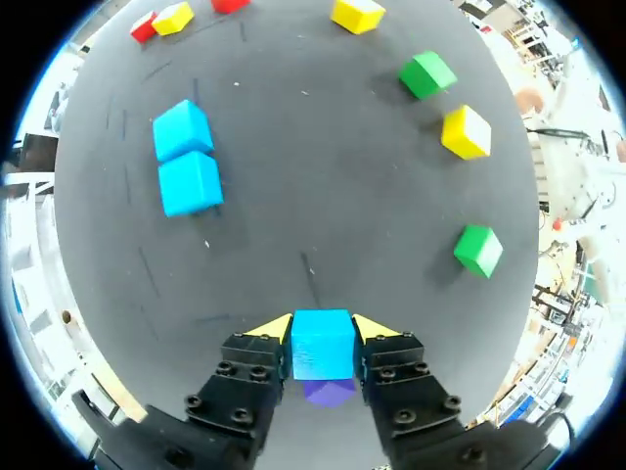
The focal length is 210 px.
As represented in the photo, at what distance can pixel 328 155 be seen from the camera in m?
0.127

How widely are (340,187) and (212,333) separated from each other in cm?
14.9

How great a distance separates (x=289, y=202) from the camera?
12.9 cm

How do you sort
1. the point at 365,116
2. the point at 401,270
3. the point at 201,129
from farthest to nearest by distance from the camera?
the point at 401,270
the point at 365,116
the point at 201,129

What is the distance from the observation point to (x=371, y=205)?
13.6 cm

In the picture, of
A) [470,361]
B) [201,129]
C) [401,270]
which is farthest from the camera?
[470,361]

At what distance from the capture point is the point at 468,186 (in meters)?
0.143

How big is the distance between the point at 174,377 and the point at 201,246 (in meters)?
0.161

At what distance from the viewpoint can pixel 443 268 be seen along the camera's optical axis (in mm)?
151

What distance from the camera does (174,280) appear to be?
12.7 cm

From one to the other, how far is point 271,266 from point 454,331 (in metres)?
0.190

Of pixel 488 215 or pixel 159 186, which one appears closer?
pixel 159 186

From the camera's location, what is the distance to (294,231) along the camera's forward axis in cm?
13.2

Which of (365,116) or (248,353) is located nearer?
(248,353)

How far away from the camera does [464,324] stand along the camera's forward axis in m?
0.167

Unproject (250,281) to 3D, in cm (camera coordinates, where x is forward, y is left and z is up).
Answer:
(13.4, 4.9, -2.9)

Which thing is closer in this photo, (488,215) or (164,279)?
(164,279)

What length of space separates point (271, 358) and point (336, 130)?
0.136 meters

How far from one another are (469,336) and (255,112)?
0.298m

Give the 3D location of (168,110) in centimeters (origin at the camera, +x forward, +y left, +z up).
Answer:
(10.5, 12.2, 10.3)

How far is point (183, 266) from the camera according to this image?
0.414ft

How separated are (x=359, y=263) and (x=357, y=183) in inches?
2.16

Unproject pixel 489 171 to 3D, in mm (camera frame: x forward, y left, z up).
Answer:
(144, -164, 66)
